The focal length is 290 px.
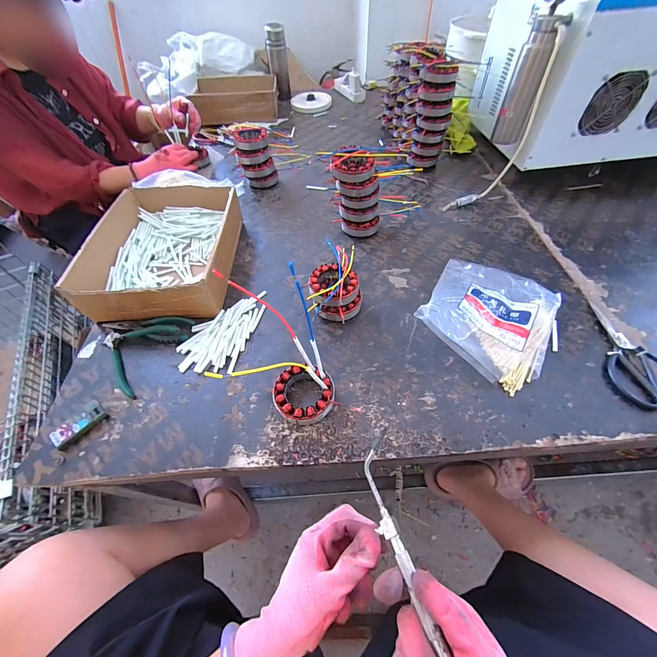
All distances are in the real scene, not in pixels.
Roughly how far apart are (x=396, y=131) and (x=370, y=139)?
0.320 feet

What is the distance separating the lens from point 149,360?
493 millimetres

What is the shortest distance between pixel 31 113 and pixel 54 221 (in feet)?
0.965

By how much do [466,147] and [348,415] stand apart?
87.7 cm

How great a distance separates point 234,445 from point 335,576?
216mm

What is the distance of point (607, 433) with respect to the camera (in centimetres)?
39.5

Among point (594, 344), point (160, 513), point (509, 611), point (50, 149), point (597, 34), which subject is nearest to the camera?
point (509, 611)

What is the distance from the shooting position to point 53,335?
895 millimetres

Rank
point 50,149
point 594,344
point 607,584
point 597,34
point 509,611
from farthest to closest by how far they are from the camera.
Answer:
point 50,149 > point 597,34 > point 594,344 > point 509,611 > point 607,584

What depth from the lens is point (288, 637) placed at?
236 mm

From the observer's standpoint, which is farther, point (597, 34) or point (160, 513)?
point (160, 513)

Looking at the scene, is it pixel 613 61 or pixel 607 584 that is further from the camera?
pixel 613 61

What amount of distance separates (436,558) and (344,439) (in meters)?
0.638

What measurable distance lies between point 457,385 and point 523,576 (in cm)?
31.2

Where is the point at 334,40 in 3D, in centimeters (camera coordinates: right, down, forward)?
(2.9, -144.0, 146.9)

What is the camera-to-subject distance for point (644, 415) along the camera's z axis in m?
0.408

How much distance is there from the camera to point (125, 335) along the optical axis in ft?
1.658

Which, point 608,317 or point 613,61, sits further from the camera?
point 613,61

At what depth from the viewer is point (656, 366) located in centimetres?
44.3

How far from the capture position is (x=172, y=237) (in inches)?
26.08

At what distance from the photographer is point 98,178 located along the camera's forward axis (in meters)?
0.760

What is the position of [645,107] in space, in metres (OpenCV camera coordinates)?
(0.703, -0.489, 0.650)

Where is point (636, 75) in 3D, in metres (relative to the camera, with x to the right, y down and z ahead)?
(0.630, -0.517, 0.600)
